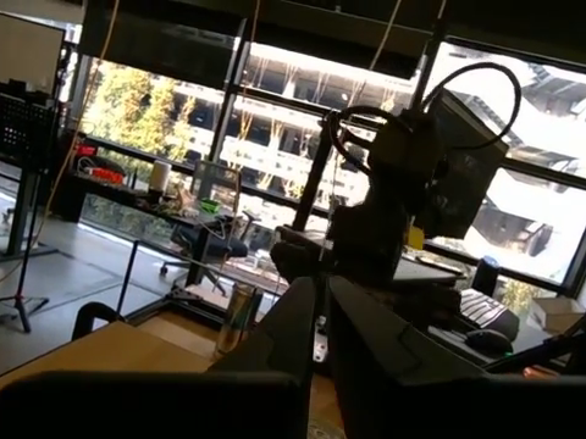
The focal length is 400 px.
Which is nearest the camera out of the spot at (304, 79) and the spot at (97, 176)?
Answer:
That would be the spot at (97, 176).
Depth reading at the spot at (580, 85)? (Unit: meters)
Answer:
Its depth is about 3.05 meters.
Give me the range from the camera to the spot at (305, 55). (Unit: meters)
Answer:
The camera is 3.38 meters from the spot at (305, 55).
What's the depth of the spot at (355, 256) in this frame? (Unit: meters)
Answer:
The spot at (355, 256) sits about 0.37 meters away.
